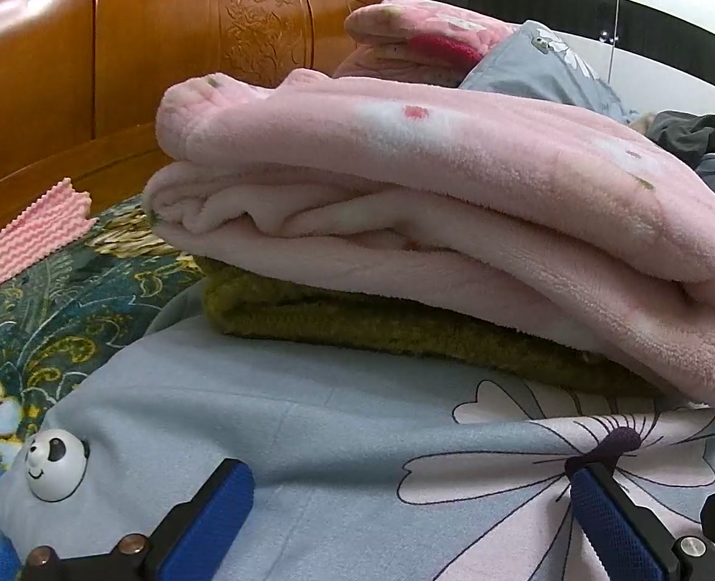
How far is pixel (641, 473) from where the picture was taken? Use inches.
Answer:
~3.7 in
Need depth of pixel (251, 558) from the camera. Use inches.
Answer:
~3.2 in
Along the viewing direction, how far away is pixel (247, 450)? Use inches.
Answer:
~4.3 in
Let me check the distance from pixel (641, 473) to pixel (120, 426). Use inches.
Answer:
~7.4 in
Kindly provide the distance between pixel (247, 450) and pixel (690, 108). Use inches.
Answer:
~81.9 in
